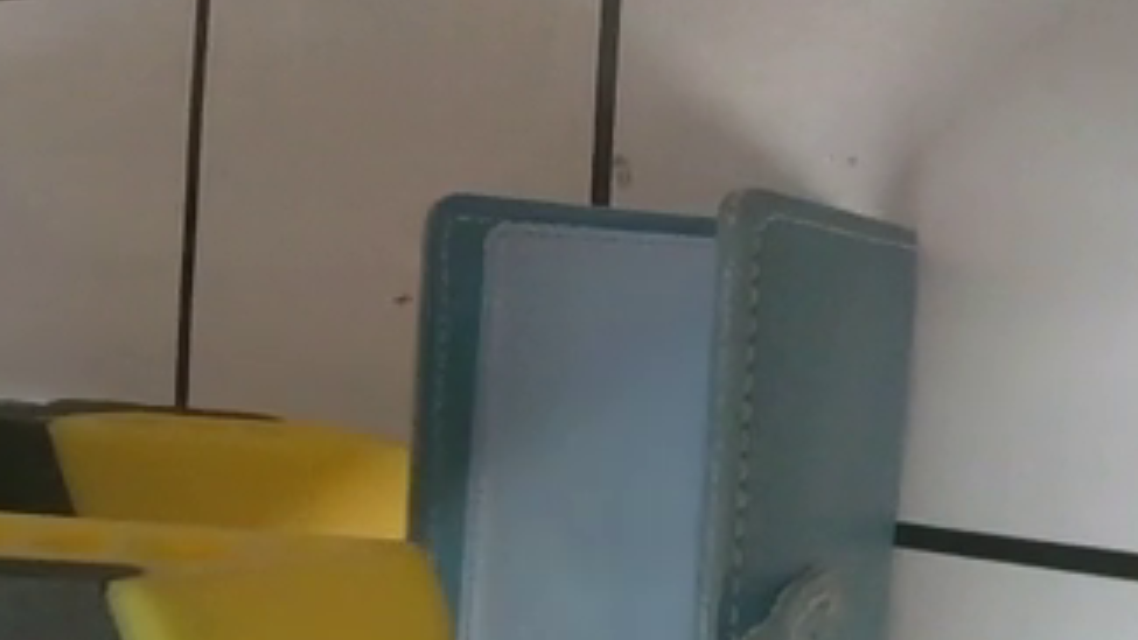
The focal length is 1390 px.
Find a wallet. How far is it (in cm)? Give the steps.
Pixel: (663, 396)
Opposite edges: (413, 475), (895, 508)
Span in the image = sqrt((895 - 413)^2 + (508 - 475)^2) = 483 px
Real span ≈ 7.2 cm
Distance = focal length * real span / span in the image = 1390 * 7.2 / 483 = 20.7 cm
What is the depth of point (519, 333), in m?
0.196
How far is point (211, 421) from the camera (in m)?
0.227
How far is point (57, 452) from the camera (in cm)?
21.4
